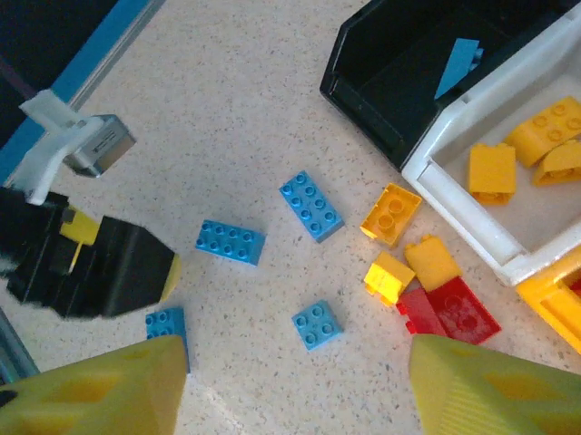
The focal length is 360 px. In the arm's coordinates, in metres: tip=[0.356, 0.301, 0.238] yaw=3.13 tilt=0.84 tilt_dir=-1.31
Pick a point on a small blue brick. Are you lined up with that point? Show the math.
Small blue brick: pixel (317, 324)
Going straight down, the gripper lands at: (373, 347)
Error right in the picture: about -0.043 m
Error up in the picture: about 0.019 m
Picture right, in the arm's axes = (cos(yaw), sin(yaw)) = (cos(3.13), sin(3.13)) = (-1.000, 0.012)
Picture up, in the arm's axes = (-sin(yaw), cos(yaw)) = (-0.012, -1.000)
Move = error right * picture right + error up * picture up = -0.043 * (-1.000, 0.012) + 0.019 * (-0.012, -1.000) = (0.043, -0.020) m
Target = tip + move = (0.356, 0.301) + (0.043, -0.020) = (0.399, 0.281) m
Distance to move = sqrt(0.043^2 + (-0.020)^2) = 0.047 m
Lined up (within 0.02 m)? 0.047 >= 0.02, so no
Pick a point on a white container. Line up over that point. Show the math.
White container: pixel (517, 217)
Going straight down, the gripper lands at: (373, 347)
Error right in the picture: about 0.125 m
Error up in the picture: about 0.099 m
Picture right, in the arm's axes = (cos(yaw), sin(yaw)) = (cos(3.13), sin(3.13)) = (-1.000, 0.012)
Picture up, in the arm's axes = (-sin(yaw), cos(yaw)) = (-0.012, -1.000)
Move = error right * picture right + error up * picture up = 0.125 * (-1.000, 0.012) + 0.099 * (-0.012, -1.000) = (-0.126, -0.098) m
Target = tip + move = (0.356, 0.301) + (-0.126, -0.098) = (0.230, 0.203) m
Distance to move = sqrt((-0.126)^2 + (-0.098)^2) = 0.160 m
Lined up before moving (within 0.02 m)? 0.160 >= 0.02, so no
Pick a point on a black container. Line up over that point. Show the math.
Black container: pixel (398, 72)
Going straight down, the gripper lands at: (373, 347)
Error right in the picture: about 0.048 m
Error up in the picture: about 0.264 m
Picture right, in the arm's axes = (cos(yaw), sin(yaw)) = (cos(3.13), sin(3.13)) = (-1.000, 0.012)
Picture up, in the arm's axes = (-sin(yaw), cos(yaw)) = (-0.012, -1.000)
Move = error right * picture right + error up * picture up = 0.048 * (-1.000, 0.012) + 0.264 * (-0.012, -1.000) = (-0.051, -0.263) m
Target = tip + move = (0.356, 0.301) + (-0.051, -0.263) = (0.305, 0.038) m
Distance to move = sqrt((-0.051)^2 + (-0.263)^2) = 0.268 m
Lined up before moving (within 0.02 m)? 0.268 >= 0.02, so no
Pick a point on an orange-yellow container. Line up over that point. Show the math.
Orange-yellow container: pixel (554, 303)
Going straight down, the gripper lands at: (373, 347)
Error right in the picture: about 0.124 m
Error up in the picture: about 0.027 m
Picture right, in the arm's axes = (cos(yaw), sin(yaw)) = (cos(3.13), sin(3.13)) = (-1.000, 0.012)
Picture up, in the arm's axes = (-sin(yaw), cos(yaw)) = (-0.012, -1.000)
Move = error right * picture right + error up * picture up = 0.124 * (-1.000, 0.012) + 0.027 * (-0.012, -1.000) = (-0.124, -0.026) m
Target = tip + move = (0.356, 0.301) + (-0.124, -0.026) = (0.232, 0.275) m
Distance to move = sqrt((-0.124)^2 + (-0.026)^2) = 0.127 m
Lined up before moving (within 0.02 m)? 0.127 >= 0.02, so no
